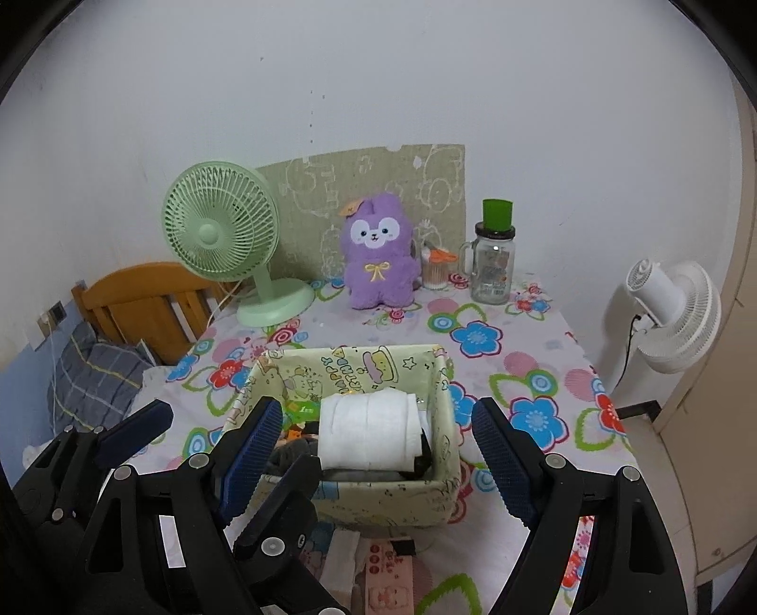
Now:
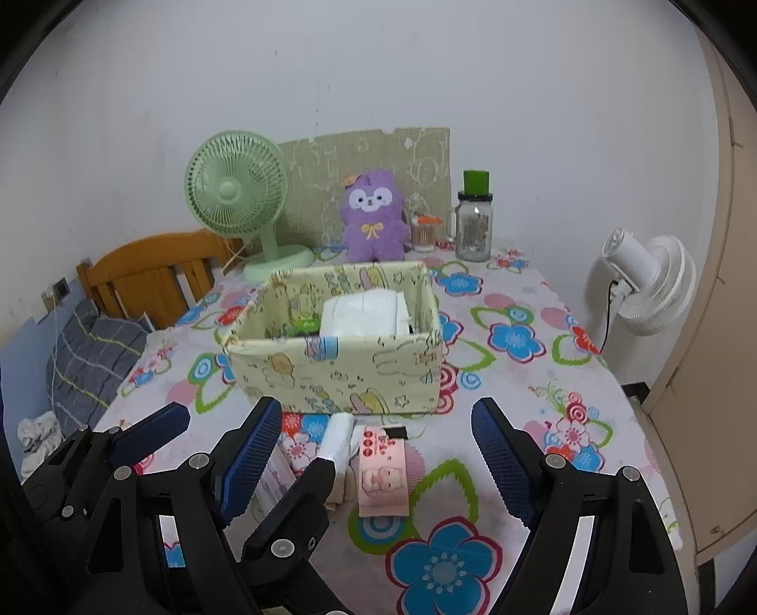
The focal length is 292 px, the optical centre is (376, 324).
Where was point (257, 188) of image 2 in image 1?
[242, 230]
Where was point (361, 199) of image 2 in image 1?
[364, 232]
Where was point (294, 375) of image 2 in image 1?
hidden
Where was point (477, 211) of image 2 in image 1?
[496, 248]
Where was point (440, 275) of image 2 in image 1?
[454, 326]
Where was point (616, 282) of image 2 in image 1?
[639, 316]
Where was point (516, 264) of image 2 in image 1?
[538, 306]
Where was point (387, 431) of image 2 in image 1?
[394, 545]
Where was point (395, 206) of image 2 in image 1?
[403, 241]
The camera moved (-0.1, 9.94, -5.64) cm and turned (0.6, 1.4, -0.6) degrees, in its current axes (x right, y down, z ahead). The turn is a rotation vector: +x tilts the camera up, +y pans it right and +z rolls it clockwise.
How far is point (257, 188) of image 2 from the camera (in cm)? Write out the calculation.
Match in image 1: (242, 230)
Lens distortion: too large to triangulate
Depth by eye ≈ 44.6 cm
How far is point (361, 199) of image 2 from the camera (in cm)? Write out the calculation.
Match in image 1: (364, 232)
Lens distortion: too large to triangulate
Depth by eye ≈ 57.4 cm
